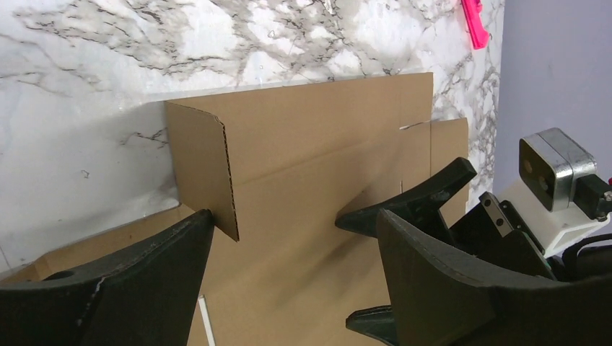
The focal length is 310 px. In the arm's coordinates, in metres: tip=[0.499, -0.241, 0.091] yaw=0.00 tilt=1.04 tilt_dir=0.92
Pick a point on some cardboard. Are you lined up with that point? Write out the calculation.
Cardboard: at (294, 154)
Going straight down, the gripper lands at: (217, 197)
Gap right in the image: about 0.065 m
Gap up in the image: about 0.024 m
Image right, in the arm's axes = (cos(yaw), sin(yaw)) = (cos(0.00), sin(0.00)) = (1.000, 0.000)
Image up, in the arm's axes = (-sin(yaw), cos(yaw)) = (0.000, 1.000)
Move = gap right * image right + gap up * image up = 0.065 * (1.000, 0.000) + 0.024 * (0.000, 1.000) = (0.065, 0.024) m
Goal = tip + move = (0.499, -0.241) + (0.065, 0.024) = (0.564, -0.217) m
Distance to move = sqrt(0.065^2 + 0.024^2) = 0.069 m
Lined up (within 0.02 m)? 0.069 >= 0.02, so no
